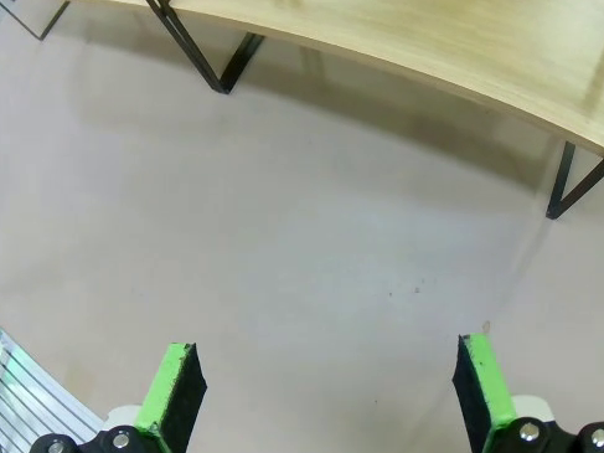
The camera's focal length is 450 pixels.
Relative to the camera, point <392, 209> sits at a depth of 44.5 centimeters.
Between point <20, 206> and point <392, 209>, the distance is 50.6 centimeters.
In this image, the depth of point <20, 206> is roughly 55.3 centimeters.
